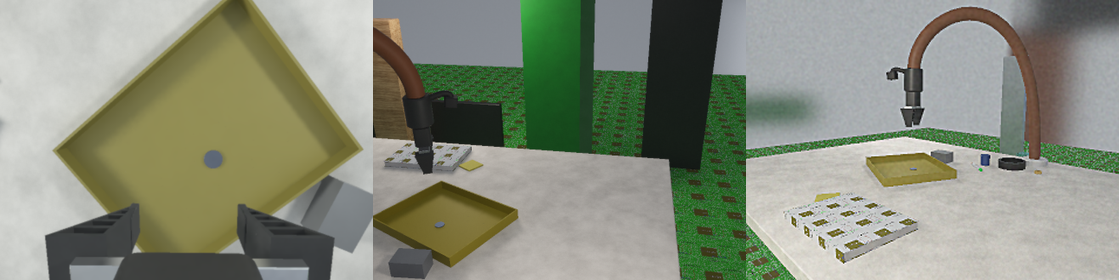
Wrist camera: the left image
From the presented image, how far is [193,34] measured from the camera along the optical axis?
0.27 meters

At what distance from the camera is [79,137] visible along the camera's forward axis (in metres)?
0.30

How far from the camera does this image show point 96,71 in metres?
0.29

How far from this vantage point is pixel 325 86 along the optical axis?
28.0 centimetres

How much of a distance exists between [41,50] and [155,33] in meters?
0.14

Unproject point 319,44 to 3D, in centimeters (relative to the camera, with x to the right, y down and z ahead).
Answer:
(15.3, -10.9, 27.5)

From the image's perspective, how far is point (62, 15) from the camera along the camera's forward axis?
0.926ft

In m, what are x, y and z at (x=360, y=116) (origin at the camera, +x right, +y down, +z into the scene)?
(0.208, -0.027, 0.283)

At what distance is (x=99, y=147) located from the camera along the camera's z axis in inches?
11.66

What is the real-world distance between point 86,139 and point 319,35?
0.30m

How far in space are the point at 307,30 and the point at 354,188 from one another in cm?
18.4

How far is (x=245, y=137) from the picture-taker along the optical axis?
11.32 inches

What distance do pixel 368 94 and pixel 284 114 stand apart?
0.10 meters

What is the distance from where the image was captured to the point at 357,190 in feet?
0.84

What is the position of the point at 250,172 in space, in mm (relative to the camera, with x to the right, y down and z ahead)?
(80, 41, 292)

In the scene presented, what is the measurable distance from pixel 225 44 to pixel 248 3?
0.04 m

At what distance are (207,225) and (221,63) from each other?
20.2 centimetres

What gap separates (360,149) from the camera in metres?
0.26
